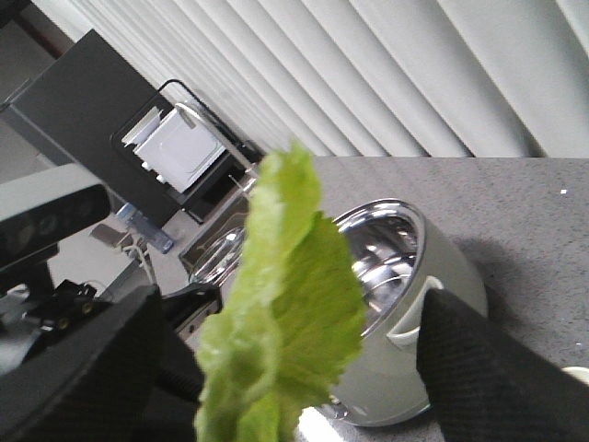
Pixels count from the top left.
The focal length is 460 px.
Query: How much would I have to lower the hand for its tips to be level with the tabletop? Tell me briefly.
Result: To bring its tips level with the tabletop, the hand must descend 0.342 metres.
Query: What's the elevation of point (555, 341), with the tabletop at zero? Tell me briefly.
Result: Measured up from the tabletop, point (555, 341) is at 0.000 metres.
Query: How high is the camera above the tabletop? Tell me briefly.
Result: The lens's height over the tabletop is 0.404 metres.
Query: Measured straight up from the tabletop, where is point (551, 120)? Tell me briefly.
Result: Point (551, 120) is 0.079 metres above the tabletop.
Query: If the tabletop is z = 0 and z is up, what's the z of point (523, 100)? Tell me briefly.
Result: Measured up from the tabletop, point (523, 100) is at 0.119 metres.
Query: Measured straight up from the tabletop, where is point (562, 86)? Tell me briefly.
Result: Measured up from the tabletop, point (562, 86) is at 0.128 metres.
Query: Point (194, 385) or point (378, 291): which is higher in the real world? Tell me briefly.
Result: Of point (194, 385) and point (378, 291), point (194, 385) is higher.
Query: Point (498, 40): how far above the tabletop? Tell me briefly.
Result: Relative to the tabletop, the height of point (498, 40) is 0.212 metres.
